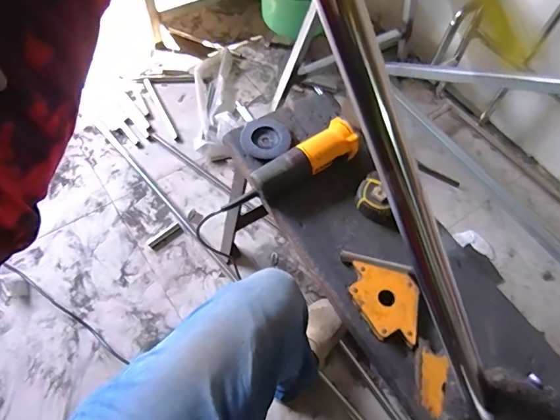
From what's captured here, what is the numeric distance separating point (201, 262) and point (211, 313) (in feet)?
1.893

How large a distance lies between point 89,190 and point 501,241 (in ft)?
3.848

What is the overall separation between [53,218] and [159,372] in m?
0.787

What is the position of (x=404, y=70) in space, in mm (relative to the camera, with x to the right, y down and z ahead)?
(315, -354, 1036)

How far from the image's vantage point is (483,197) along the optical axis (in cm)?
121.6

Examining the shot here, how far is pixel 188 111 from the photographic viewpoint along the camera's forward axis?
4.259 feet

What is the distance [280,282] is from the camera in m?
0.543

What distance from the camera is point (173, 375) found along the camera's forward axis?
45.5 cm

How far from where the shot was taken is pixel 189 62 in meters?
1.480

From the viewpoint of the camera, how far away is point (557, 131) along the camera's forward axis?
1231 millimetres

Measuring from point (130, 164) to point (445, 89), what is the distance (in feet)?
3.336

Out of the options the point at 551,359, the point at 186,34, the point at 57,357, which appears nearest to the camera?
the point at 551,359

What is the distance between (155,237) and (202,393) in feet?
2.319

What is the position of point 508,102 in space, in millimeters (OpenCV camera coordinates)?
(711, -336, 1270)

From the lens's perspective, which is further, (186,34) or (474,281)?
(186,34)

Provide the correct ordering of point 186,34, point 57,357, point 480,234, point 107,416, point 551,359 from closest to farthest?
point 107,416
point 551,359
point 57,357
point 480,234
point 186,34

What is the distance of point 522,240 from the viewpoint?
116.5cm

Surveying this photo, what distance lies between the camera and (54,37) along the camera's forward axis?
197 millimetres

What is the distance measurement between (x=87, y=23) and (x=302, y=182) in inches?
21.11

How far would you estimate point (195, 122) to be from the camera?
50.25 inches

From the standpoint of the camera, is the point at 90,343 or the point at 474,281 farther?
the point at 90,343

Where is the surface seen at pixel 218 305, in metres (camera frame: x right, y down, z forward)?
(-0.078, 0.121, 0.517)

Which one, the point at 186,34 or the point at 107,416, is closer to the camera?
the point at 107,416
